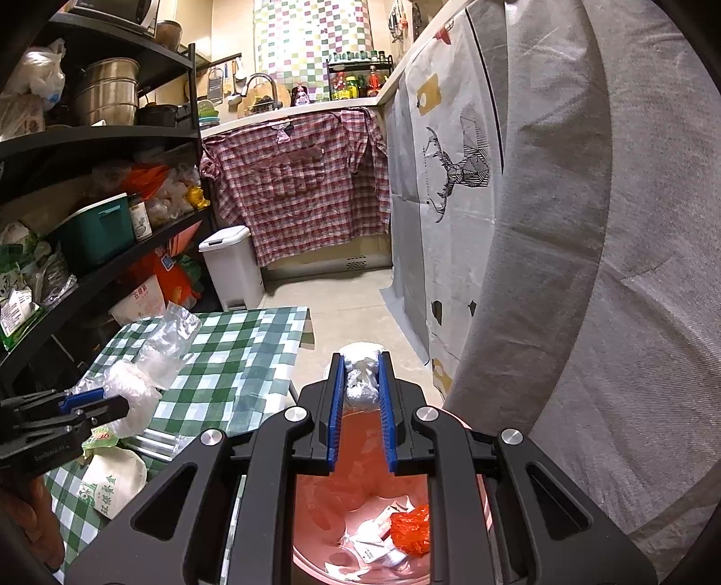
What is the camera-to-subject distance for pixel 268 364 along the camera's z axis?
37.6 centimetres

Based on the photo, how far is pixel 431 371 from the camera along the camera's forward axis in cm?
74.8

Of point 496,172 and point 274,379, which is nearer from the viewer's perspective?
point 496,172

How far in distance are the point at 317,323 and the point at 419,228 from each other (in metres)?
0.56

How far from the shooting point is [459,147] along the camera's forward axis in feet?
1.17

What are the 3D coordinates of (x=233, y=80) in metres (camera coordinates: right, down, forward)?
(-0.828, -1.400, 1.253)

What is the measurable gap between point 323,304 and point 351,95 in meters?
1.21

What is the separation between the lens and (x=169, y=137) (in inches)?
28.36

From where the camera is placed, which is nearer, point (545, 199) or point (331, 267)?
point (545, 199)

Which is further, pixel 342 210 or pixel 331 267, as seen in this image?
pixel 331 267

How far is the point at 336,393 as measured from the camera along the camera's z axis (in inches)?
3.65

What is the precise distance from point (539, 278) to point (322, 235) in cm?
107.1

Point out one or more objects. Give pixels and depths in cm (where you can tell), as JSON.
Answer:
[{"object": "orange crumpled wrapper", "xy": [411, 529], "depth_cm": 31.1}, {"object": "green snack wrapper", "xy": [102, 439]}, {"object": "white tissue wad", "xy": [361, 374], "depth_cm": 11.5}]

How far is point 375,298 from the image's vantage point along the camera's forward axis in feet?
3.80

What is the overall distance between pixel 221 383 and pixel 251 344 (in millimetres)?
88

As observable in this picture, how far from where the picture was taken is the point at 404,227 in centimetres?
84.8

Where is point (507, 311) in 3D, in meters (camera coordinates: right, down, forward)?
(0.155, 0.017, 0.261)

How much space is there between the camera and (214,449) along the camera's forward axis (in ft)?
0.19
